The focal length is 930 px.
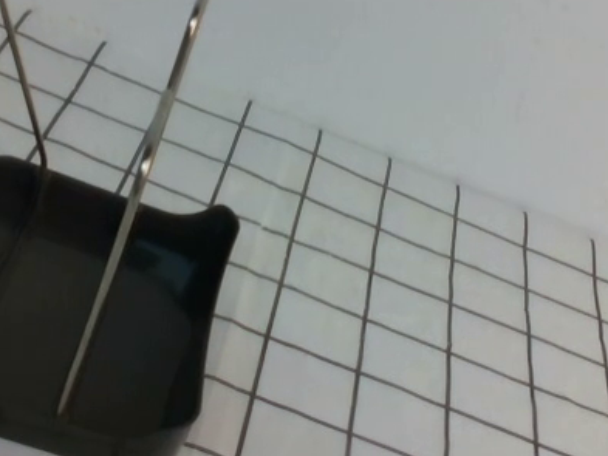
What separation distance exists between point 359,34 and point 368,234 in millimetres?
123

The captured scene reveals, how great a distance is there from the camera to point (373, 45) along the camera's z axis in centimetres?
58.2

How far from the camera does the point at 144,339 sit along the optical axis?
422 millimetres

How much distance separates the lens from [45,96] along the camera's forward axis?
0.533 meters

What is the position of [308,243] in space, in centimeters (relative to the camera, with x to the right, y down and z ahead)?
(0.3, 0.9, 52.8)

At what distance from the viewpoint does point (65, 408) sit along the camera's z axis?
37.7 cm

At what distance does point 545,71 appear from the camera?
22.91 inches

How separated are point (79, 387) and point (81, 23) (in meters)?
0.287

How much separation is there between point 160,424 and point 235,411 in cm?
3.8

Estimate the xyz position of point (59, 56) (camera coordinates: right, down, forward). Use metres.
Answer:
(-0.149, -0.104, 0.567)

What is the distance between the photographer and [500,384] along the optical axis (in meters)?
0.501

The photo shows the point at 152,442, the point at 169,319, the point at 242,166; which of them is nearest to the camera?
the point at 152,442

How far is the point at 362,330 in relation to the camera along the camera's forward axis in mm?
491

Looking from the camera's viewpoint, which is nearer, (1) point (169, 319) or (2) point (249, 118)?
(1) point (169, 319)

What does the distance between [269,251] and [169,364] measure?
112 millimetres

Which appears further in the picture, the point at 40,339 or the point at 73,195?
the point at 73,195

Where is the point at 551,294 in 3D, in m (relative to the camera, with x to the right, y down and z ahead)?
(0.153, 0.042, 0.585)

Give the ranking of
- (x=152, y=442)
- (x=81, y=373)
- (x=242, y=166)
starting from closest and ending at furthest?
(x=152, y=442)
(x=81, y=373)
(x=242, y=166)

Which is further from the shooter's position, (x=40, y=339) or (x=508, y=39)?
(x=508, y=39)

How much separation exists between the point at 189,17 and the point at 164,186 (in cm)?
12.7

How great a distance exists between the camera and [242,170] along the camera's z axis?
0.555 m

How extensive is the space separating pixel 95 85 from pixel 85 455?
269 millimetres

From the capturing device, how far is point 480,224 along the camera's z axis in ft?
2.004
